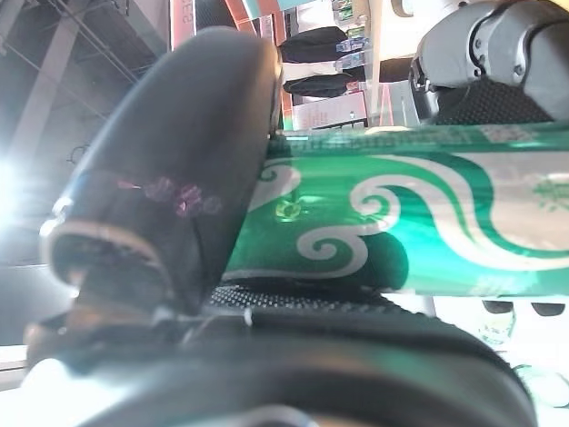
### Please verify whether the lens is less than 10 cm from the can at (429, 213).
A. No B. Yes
B

